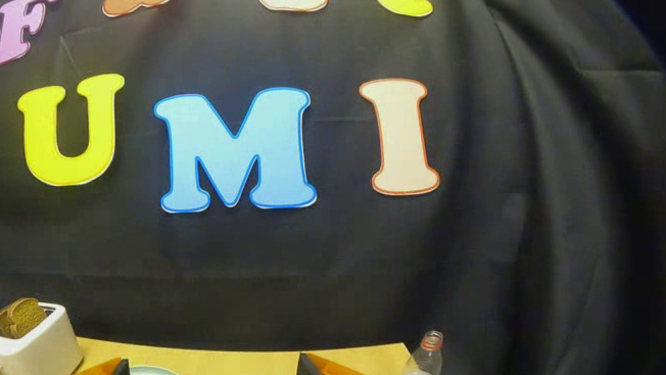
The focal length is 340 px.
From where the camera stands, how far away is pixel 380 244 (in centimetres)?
71.5

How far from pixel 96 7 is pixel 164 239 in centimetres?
73.6

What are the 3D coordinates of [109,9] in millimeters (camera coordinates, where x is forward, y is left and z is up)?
(594, 508, 569)

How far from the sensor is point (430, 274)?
2.429 ft

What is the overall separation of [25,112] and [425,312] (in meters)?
1.143

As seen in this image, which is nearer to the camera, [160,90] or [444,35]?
[160,90]

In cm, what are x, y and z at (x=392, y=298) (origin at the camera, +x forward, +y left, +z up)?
(72.2, -15.6, -28.1)

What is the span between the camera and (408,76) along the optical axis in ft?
2.459

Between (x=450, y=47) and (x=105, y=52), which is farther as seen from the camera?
(x=450, y=47)

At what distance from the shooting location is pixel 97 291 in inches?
22.61

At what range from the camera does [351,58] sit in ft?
2.382

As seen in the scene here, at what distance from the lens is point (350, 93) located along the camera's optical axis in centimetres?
71.8

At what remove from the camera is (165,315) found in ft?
2.026

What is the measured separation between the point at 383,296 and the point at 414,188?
281 millimetres

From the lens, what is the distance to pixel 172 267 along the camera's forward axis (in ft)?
2.045

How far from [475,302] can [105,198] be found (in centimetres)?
91.4

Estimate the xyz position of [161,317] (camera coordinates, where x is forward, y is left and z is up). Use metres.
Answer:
(0.615, 0.375, -0.341)

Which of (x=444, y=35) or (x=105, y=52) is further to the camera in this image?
(x=444, y=35)

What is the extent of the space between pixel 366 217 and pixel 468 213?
260 millimetres

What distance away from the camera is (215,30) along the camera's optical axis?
0.660 meters

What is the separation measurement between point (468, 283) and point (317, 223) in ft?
1.341
